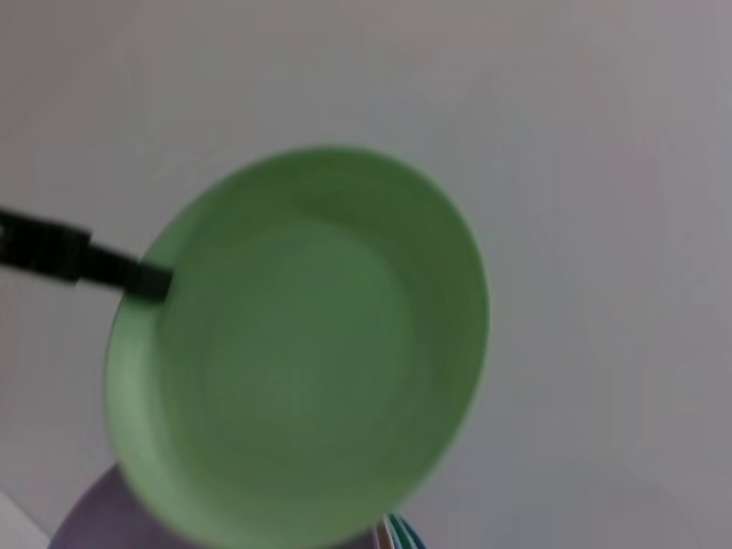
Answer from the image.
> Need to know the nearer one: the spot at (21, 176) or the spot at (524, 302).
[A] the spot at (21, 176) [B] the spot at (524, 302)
B
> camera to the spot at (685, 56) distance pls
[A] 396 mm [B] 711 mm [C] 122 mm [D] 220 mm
B
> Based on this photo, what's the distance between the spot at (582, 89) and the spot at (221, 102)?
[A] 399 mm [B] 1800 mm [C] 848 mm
A
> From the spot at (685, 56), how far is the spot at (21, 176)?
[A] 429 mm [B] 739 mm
B
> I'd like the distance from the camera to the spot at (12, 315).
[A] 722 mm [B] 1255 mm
A
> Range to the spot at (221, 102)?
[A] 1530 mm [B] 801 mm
B
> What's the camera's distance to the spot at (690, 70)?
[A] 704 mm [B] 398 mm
A
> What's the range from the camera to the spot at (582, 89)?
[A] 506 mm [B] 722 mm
B
